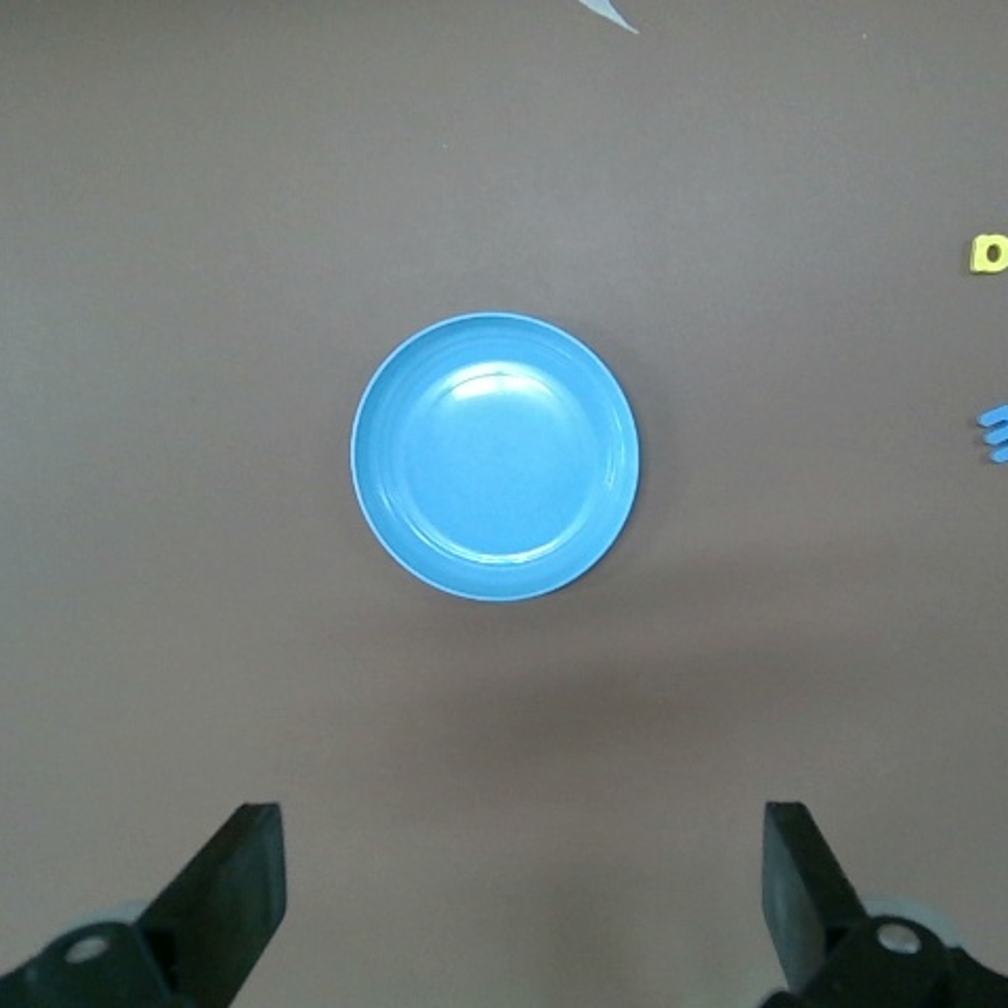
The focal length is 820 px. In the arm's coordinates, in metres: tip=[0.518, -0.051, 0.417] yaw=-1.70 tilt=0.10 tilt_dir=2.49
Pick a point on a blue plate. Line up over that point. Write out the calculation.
Blue plate: at (494, 431)
Where the gripper would land: (594, 496)
Offset right in the image ≈ -0.069 m
Offset up in the image ≈ 0.047 m
Image right, in the arm's axes = (cos(yaw), sin(yaw)) = (cos(-1.70), sin(-1.70)) = (-0.129, -0.992)
Image up, in the arm's axes = (-sin(yaw), cos(yaw)) = (0.992, -0.129)
Move = offset right * image right + offset up * image up = -0.069 * (-0.129, -0.992) + 0.047 * (0.992, -0.129) = (0.056, 0.062) m
New position = tip + move = (0.518, -0.051) + (0.056, 0.062) = (0.574, 0.011) m
Distance to move = sqrt(0.056^2 + 0.062^2) = 0.084 m
Lined up to begin with (within 0.02 m)? 0.084 >= 0.02, so no
